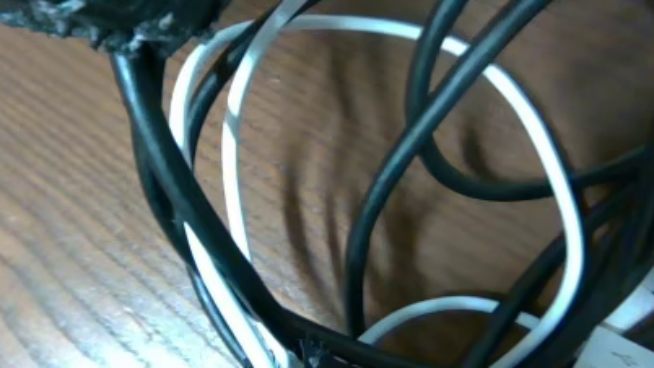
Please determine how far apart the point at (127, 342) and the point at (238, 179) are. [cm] 5.3 centimetres.
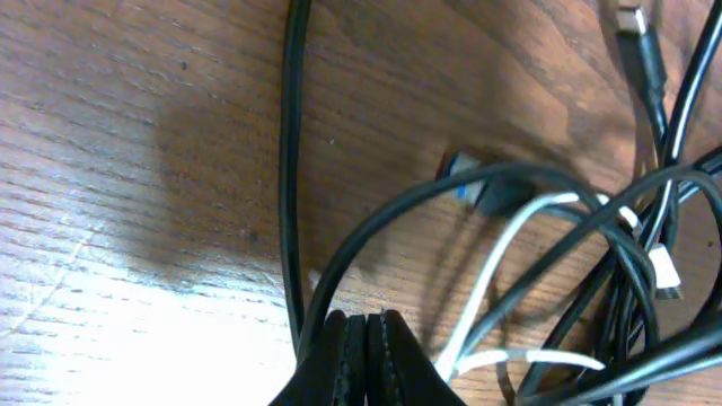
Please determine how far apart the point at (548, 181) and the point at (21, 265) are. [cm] 14.6 centimetres.
